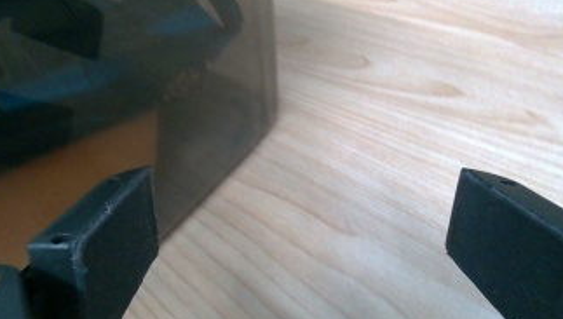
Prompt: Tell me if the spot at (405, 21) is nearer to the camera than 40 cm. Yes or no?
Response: Yes.

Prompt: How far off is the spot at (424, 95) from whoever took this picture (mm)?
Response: Roughly 192 mm from the viewpoint.

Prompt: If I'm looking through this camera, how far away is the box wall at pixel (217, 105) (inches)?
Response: Maybe 6.0 in.

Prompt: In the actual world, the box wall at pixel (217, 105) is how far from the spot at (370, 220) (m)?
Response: Just about 0.077 m.

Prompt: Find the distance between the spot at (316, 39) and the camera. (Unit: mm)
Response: Somewhere near 233 mm.

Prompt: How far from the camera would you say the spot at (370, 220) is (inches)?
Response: 6.0 in, roughly.

